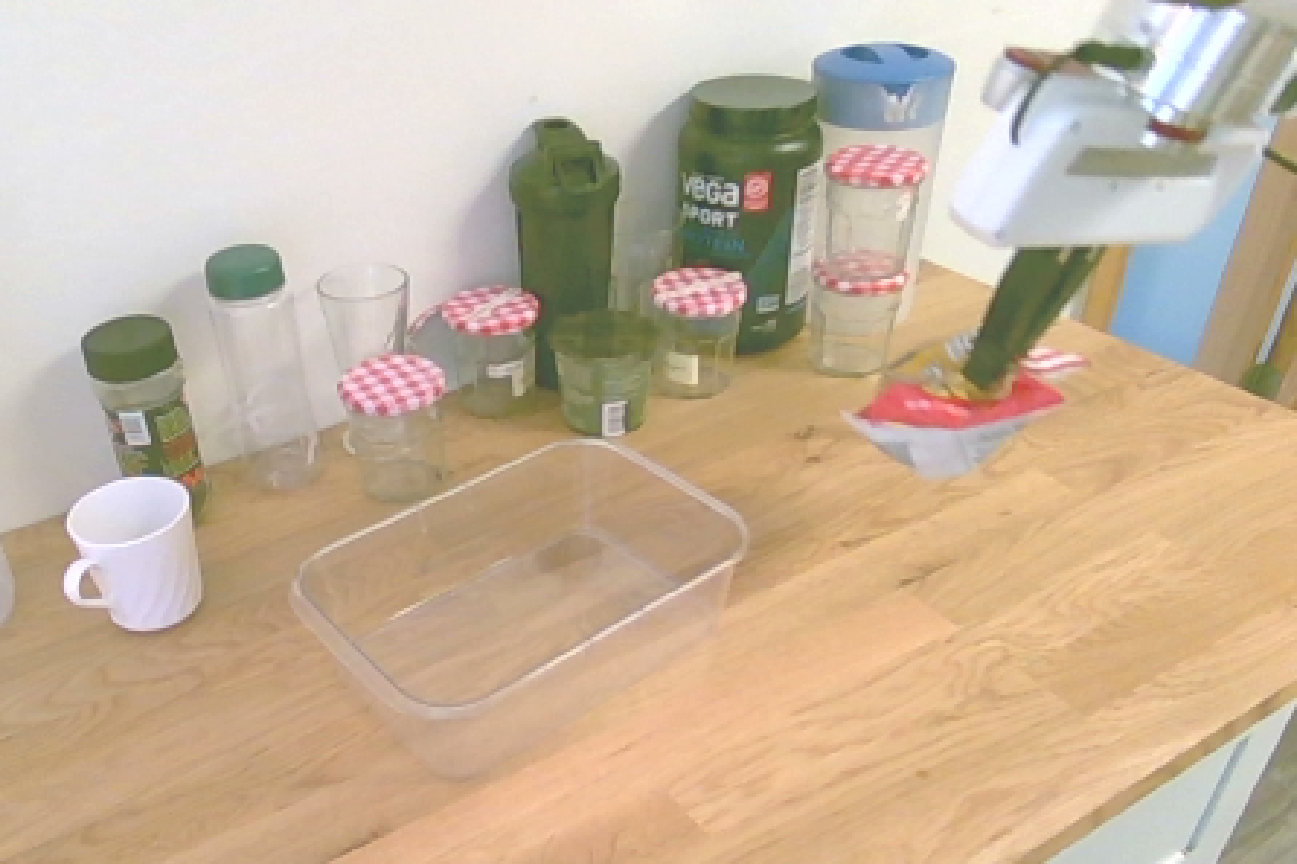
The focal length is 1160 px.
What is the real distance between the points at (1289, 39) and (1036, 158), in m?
0.12
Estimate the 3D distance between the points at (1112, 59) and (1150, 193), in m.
0.10
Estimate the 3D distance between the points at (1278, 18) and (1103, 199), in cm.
13.8
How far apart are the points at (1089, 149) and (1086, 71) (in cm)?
3.8
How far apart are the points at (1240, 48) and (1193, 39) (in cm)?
2.0
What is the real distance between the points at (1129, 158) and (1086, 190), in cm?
3.0
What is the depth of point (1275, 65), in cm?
53.6
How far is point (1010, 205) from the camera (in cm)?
55.2
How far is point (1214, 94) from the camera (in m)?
0.54
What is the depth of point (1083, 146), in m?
0.55
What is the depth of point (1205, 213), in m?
0.65
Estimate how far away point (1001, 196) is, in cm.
55.0
